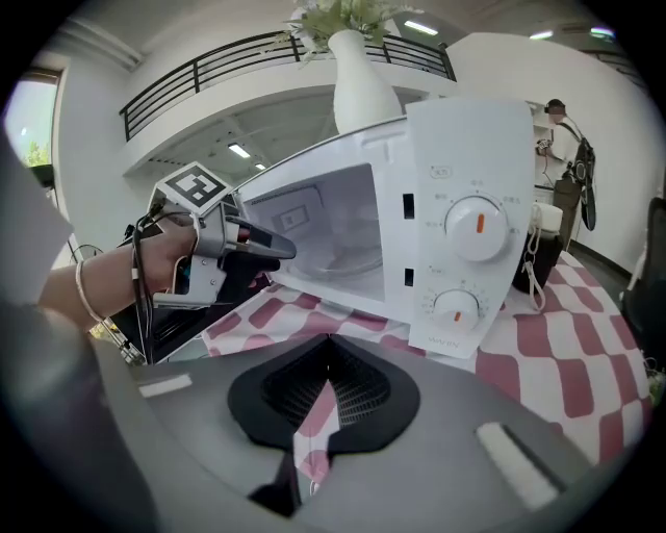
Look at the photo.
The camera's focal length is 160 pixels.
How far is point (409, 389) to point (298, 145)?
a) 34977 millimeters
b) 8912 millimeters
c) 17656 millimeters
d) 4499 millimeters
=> d
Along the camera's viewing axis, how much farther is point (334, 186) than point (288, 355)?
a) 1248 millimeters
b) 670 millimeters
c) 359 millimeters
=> c
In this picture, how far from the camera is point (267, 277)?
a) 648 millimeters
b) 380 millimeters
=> b
